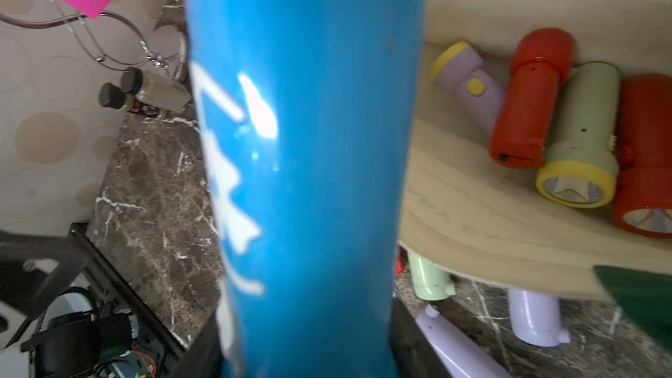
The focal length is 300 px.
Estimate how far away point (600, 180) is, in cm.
20.9
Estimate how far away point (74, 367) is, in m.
0.42
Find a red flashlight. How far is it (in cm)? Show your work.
Location: (543, 60)
Edge pixels: (510, 167), (553, 28)
Apparent span = sqrt((553 - 510)^2 + (167 - 28)^2) = 145 px
Actual span: about 12.3 cm
Distance = focal length * actual span / apparent span = 300 * 12.3 / 145 = 25.4 cm
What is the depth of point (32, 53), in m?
0.55
